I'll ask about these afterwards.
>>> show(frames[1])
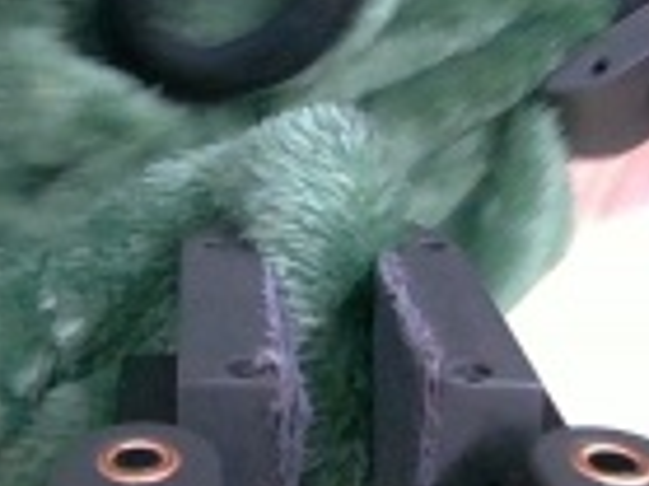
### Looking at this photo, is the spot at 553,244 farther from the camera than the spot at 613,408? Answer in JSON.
{"value": false}

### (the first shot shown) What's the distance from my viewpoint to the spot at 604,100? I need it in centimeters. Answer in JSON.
{"value_cm": 17.1}

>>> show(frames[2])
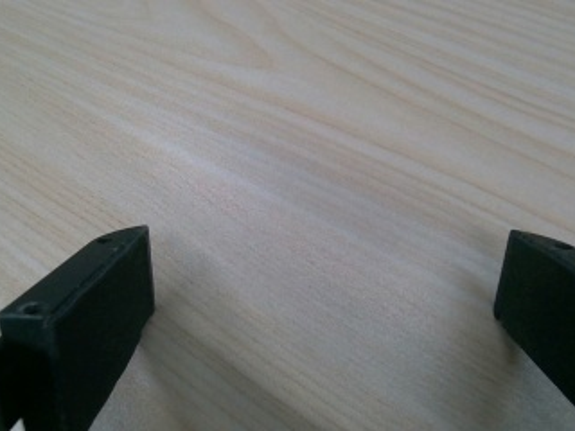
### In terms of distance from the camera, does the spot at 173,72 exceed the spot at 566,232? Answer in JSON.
{"value": true}

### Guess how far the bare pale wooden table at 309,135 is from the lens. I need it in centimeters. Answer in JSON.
{"value_cm": 12.7}

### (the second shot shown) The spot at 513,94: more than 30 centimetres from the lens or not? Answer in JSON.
{"value": false}

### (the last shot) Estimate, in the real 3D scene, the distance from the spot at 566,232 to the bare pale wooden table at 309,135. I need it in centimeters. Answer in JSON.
{"value_cm": 8.1}

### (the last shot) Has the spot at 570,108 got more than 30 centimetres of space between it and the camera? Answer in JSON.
{"value": false}

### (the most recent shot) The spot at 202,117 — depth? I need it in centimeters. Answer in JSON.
{"value_cm": 13.1}

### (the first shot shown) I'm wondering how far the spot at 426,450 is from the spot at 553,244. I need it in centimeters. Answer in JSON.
{"value_cm": 9.2}

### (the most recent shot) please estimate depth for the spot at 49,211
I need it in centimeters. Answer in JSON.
{"value_cm": 11.4}

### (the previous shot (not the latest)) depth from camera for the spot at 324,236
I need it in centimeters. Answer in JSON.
{"value_cm": 10.6}

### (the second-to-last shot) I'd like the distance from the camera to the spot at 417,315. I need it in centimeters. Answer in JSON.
{"value_cm": 8.9}

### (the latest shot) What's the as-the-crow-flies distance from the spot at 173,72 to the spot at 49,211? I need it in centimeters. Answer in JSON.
{"value_cm": 6.4}

